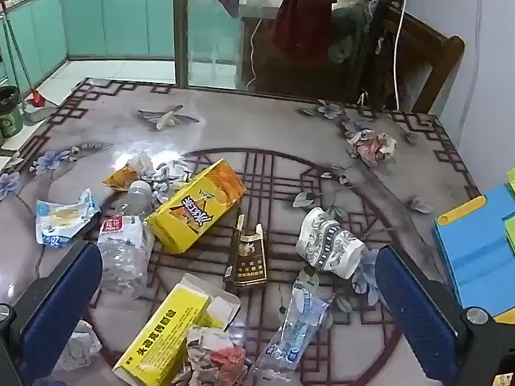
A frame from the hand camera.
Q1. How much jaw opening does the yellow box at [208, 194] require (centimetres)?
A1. 6.0 cm.

